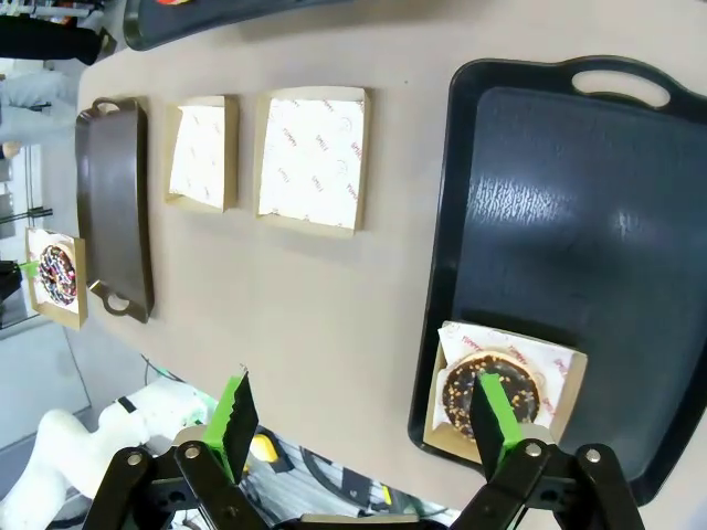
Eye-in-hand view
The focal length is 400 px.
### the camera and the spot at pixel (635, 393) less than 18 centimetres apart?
no

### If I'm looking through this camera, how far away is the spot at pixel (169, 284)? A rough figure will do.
approx. 61 centimetres

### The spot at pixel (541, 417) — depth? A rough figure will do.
approx. 32 centimetres

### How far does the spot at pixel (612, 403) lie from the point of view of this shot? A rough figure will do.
approx. 31 centimetres

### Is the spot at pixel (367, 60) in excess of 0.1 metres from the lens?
yes

